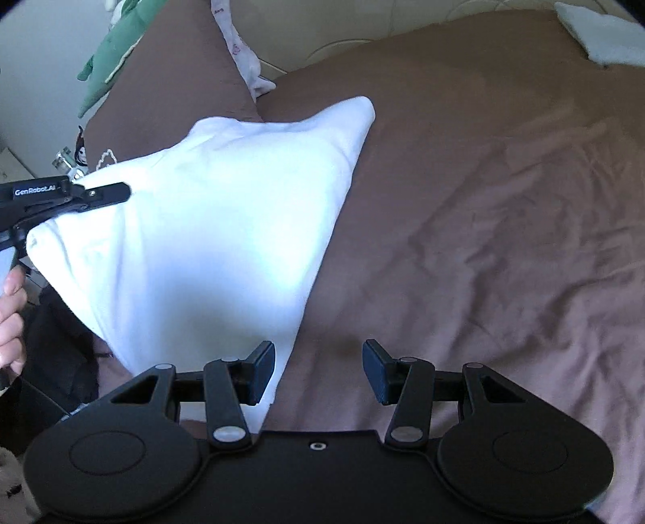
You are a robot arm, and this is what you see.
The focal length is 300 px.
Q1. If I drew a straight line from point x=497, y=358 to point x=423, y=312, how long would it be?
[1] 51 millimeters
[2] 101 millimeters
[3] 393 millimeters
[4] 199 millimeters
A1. [1] 51 millimeters

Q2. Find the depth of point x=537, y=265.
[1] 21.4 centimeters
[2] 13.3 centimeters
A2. [2] 13.3 centimeters

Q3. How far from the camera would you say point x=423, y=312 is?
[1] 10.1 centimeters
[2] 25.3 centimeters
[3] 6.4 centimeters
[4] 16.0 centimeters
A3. [4] 16.0 centimeters

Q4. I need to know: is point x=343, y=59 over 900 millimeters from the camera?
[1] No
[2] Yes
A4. [1] No

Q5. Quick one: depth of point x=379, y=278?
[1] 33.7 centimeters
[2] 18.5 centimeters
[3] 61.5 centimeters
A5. [2] 18.5 centimeters

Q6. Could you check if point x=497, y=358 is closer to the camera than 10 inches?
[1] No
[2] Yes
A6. [2] Yes

